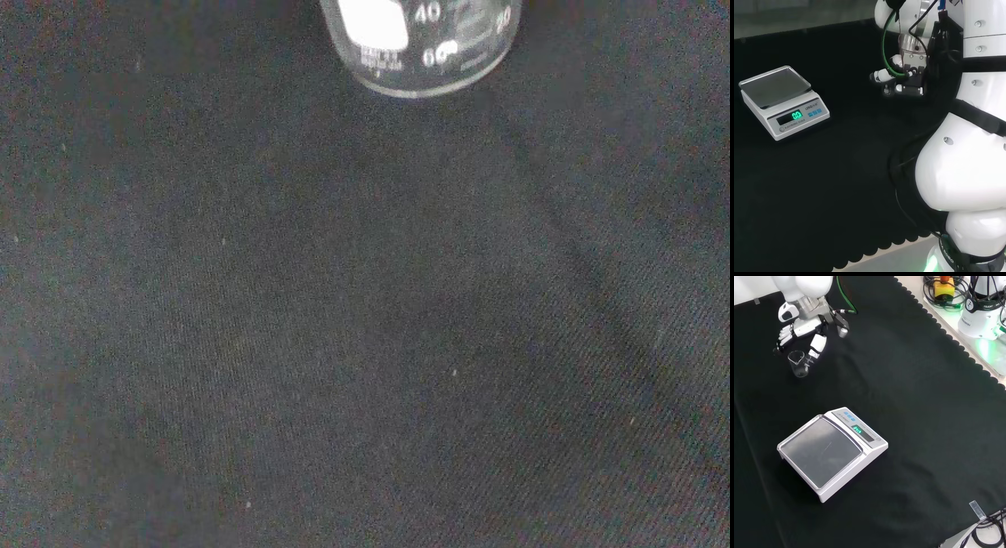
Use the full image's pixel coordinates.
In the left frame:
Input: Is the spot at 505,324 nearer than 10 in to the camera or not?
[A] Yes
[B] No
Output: A
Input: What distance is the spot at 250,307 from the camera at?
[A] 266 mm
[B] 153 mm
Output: B
